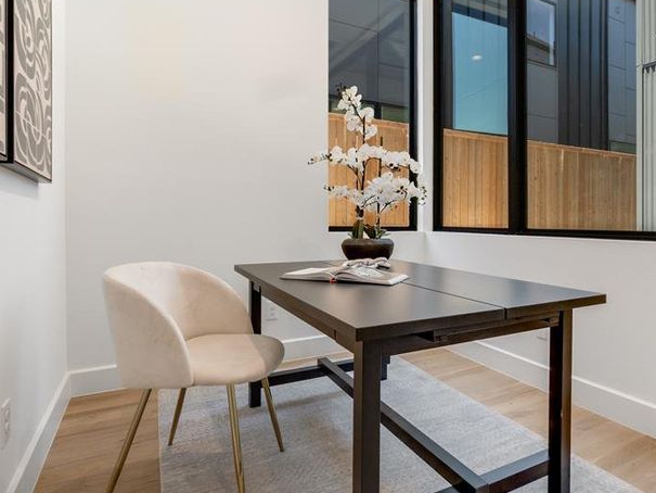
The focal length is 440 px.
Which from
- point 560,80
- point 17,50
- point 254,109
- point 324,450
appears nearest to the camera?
point 17,50

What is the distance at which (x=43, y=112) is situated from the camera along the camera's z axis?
1959mm

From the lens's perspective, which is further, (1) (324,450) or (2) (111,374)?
(2) (111,374)

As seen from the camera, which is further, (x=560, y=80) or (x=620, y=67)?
(x=560, y=80)

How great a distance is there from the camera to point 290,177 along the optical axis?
9.95ft

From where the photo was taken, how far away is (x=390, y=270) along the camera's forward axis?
2.05m

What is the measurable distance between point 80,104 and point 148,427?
1727 mm

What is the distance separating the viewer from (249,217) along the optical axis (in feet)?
9.68

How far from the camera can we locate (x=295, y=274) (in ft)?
6.21

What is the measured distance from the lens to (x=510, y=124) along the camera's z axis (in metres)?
2.77

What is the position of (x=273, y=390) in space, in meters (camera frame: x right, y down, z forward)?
(-0.29, 0.80, 2.58)

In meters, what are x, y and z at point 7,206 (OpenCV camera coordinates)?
(-1.01, -0.13, 1.56)

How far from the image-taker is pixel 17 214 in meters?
1.68

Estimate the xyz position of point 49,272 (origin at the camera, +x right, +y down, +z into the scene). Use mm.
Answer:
(-1246, 109, 2199)

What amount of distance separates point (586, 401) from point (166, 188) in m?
2.62

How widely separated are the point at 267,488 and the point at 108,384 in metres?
1.43

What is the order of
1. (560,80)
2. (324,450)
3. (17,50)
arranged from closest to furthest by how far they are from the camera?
(17,50), (324,450), (560,80)

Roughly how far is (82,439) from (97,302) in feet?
2.53

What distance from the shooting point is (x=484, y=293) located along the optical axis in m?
1.46

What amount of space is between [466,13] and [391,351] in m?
3.12

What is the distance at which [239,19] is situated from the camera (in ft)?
9.42

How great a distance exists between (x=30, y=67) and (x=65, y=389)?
160 cm

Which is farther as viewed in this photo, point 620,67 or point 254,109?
point 254,109
